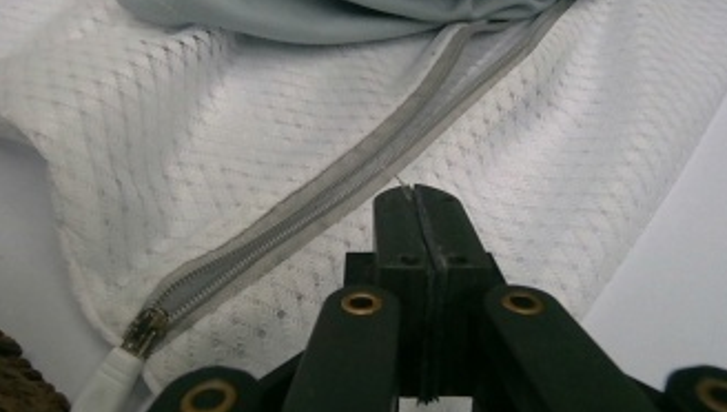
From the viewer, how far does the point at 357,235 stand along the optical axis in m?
0.136

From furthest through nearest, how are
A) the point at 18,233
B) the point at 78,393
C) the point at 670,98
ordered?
the point at 670,98 > the point at 18,233 > the point at 78,393

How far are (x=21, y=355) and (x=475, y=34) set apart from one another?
0.172 metres

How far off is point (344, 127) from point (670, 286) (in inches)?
4.17

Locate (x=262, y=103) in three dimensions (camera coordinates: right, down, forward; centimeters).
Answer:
(-3.4, -3.5, 16.3)

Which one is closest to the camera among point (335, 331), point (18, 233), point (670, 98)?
point (335, 331)

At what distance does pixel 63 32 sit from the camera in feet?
0.562

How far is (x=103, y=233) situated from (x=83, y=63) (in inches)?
2.21

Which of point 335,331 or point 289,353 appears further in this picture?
point 289,353

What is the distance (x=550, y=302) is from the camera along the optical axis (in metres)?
0.071

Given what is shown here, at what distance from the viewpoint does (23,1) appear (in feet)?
0.622

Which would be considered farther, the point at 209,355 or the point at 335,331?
the point at 209,355

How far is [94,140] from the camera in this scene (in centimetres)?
13.0

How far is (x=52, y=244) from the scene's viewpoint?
132 millimetres

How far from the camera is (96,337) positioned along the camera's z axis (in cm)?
11.8

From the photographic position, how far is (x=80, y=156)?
125 millimetres

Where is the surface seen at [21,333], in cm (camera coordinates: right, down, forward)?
(-8.6, 3.2, 12.0)

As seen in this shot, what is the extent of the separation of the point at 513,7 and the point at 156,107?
13.4 centimetres

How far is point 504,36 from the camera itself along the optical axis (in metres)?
0.177

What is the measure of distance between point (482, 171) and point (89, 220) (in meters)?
0.112

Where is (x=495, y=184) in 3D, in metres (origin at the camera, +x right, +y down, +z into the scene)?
(0.041, -0.007, 0.150)

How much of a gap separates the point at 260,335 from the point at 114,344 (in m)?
0.035

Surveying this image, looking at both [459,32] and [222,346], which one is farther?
[459,32]
